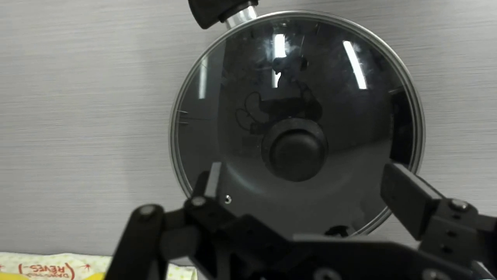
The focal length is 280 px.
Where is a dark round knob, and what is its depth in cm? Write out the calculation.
Position in the image: (294, 142)
Endpoints: (262, 150), (327, 150)
Apparent size = 327 − 262 = 65 px
Real size ≈ 5.5 cm
Distance = focal length × real size ÷ apparent size = 280 × 5.5 ÷ 65 = 23.7 cm
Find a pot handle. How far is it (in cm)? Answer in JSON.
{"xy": [209, 14], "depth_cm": 27.1}
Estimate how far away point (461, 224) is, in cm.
9.9
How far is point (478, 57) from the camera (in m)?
0.347
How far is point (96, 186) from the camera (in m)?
0.442
